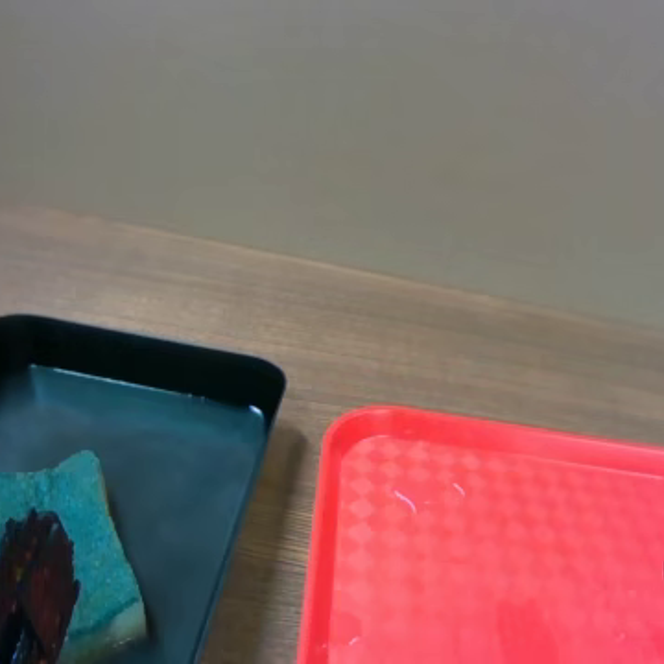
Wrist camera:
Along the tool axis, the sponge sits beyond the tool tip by 0.140m.
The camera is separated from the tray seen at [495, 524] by 0.339m.
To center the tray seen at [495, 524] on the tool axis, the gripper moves 0.069m right and 0.174m down.
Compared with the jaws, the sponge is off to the left.
